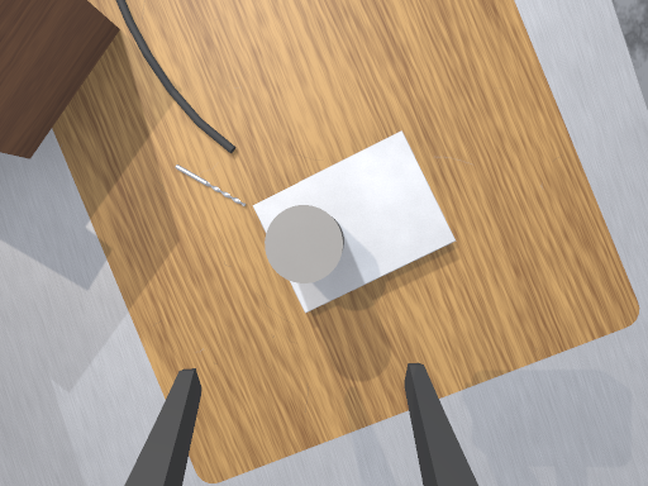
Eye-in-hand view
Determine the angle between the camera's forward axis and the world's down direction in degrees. Around 4°
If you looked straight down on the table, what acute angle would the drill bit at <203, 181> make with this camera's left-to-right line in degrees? Around 29°
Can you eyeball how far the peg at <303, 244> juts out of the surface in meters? Around 0.061 m
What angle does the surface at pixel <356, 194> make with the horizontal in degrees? Around 0°
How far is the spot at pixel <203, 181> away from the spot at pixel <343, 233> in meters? Around 0.099 m
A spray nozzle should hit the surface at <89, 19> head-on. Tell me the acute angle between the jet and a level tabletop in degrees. Around 0°
